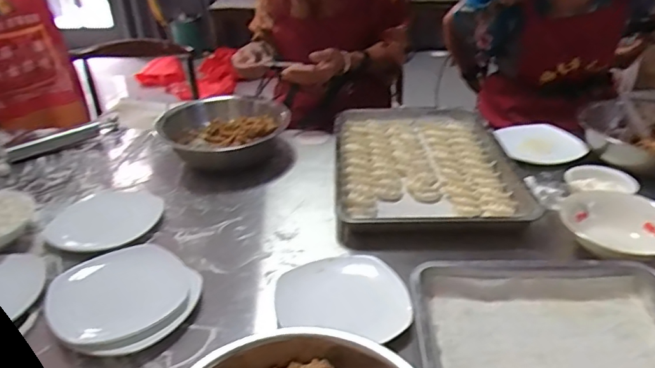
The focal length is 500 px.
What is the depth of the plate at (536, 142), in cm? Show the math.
Edges: (500, 144), (586, 144)
Real span ≈ 18.7 cm
Span in the image = 586 − 500 = 86 px
Depth = focal length × real span ÷ span in the image = 500 × 18.7 ÷ 86 = 108.7 cm
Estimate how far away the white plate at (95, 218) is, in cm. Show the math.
Edges: (43, 236), (164, 206)
Real span ≈ 22.7 cm
Span in the image = √((164 − 43)² + (236 − 206)²) = 125 px
Depth = focal length × real span ÷ span in the image = 500 × 22.7 ÷ 125 = 90.8 cm
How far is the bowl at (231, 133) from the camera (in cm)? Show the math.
Edges: (154, 125), (288, 125)
Real span ≈ 30.6 cm
Span in the image = 288 − 154 = 134 px
Depth = focal length × real span ÷ span in the image = 500 × 30.6 ÷ 134 = 114.2 cm
